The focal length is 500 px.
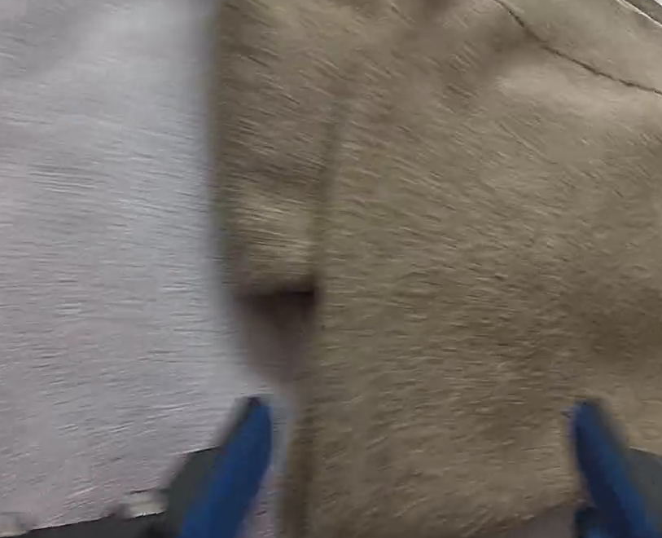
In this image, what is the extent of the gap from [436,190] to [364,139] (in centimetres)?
2.8

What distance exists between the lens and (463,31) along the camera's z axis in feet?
0.577

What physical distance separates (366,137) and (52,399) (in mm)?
117

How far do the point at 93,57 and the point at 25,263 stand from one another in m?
0.062

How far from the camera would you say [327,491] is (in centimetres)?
12.7

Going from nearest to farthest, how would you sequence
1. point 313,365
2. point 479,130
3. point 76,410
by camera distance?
1. point 76,410
2. point 313,365
3. point 479,130

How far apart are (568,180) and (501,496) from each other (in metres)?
0.121

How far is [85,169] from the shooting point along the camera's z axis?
0.122 metres

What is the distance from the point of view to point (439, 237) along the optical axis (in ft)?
0.506

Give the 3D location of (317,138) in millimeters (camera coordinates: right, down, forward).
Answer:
(-5, -39, 148)

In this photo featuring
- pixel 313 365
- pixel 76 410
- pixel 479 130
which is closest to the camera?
pixel 76 410

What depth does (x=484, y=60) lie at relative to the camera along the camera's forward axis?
17.6 centimetres

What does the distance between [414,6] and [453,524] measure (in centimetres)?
17.9

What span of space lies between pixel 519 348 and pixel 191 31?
14.7 cm

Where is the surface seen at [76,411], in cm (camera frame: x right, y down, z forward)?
(-6.5, 3.4, 11.1)

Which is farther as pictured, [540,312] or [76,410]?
[540,312]

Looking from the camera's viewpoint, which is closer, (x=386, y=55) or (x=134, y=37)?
(x=134, y=37)

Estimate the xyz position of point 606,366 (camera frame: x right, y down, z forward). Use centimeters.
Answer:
(10.4, 3.8, 16.9)

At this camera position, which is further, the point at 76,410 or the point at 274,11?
the point at 274,11

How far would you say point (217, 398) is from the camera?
12.5cm

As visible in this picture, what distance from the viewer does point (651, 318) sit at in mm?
186

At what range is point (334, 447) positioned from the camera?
5.13 inches

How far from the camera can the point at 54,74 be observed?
0.400 feet
